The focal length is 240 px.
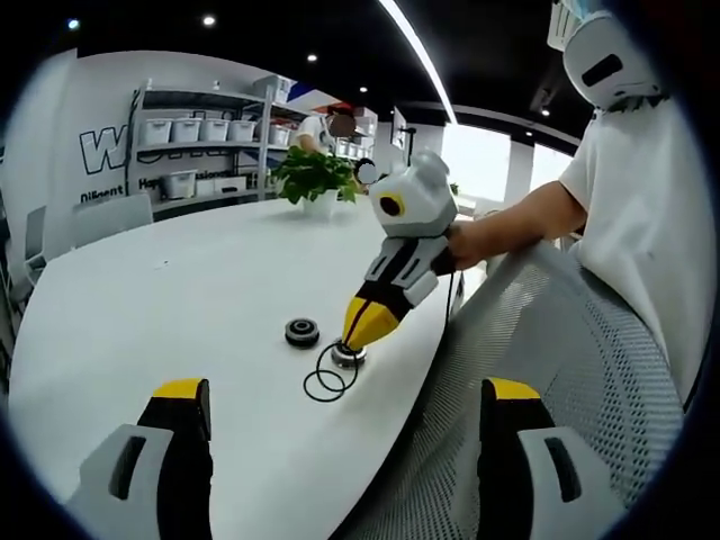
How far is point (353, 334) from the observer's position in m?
0.20

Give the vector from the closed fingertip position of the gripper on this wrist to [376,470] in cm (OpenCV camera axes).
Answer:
(1.4, 10.3, 3.2)

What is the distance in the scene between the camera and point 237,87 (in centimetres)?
209.8

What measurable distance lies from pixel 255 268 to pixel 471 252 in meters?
0.41

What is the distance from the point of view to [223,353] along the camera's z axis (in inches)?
9.66

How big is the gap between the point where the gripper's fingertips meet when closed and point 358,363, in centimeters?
14.9

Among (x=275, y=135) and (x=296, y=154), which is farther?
(x=275, y=135)

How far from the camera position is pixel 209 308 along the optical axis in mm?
322

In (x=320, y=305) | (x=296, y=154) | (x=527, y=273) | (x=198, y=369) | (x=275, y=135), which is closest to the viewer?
(x=198, y=369)

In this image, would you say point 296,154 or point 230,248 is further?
point 296,154

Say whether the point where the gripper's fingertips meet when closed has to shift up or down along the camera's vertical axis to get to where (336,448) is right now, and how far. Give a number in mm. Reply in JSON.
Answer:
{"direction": "down", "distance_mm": 90}

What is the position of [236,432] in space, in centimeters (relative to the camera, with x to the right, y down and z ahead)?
(-10.7, 14.1, 16.0)

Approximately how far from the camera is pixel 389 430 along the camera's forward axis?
0.614 ft

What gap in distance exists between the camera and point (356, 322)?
210mm

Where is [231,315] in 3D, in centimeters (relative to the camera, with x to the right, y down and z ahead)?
(-18.5, 6.0, 31.7)

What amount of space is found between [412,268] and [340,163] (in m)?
0.81

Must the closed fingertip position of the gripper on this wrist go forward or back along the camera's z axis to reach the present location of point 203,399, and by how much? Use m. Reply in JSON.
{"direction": "back", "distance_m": 0.039}

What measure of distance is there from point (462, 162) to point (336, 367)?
6.01 meters

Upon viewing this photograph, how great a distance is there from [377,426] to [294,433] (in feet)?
0.25

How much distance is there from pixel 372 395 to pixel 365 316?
0.09m

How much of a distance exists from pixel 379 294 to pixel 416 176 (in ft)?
0.37

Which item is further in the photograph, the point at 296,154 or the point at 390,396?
the point at 296,154

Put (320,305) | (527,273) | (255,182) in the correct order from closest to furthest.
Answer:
(527,273) < (320,305) < (255,182)

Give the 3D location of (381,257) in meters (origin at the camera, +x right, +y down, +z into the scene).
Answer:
(0.028, -0.019, 0.255)

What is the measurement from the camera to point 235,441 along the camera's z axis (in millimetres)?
151

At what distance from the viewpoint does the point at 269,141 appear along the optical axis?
2448 mm

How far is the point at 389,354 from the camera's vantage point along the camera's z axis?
0.29m
